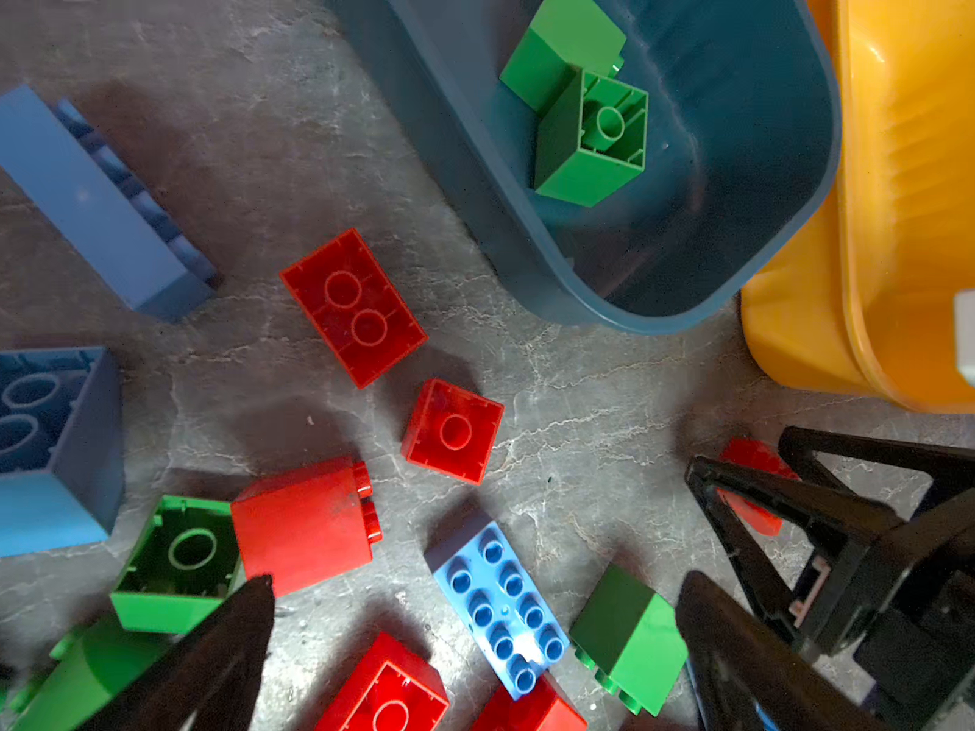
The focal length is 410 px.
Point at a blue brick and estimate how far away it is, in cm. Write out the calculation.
Position in the image: (482, 577)
Endpoints: (454, 534), (544, 671)
Span in the image = √((544 - 454)² + (671 - 534)²) = 164 px
Real span ≈ 6.6 cm
Distance = focal length · real span / span in the image = 410 · 6.6 / 164 = 16.5 cm
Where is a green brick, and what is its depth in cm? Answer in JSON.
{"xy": [624, 635], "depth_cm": 17.7}
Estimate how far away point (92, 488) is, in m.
0.127
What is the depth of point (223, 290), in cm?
16.0
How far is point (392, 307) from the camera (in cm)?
15.8
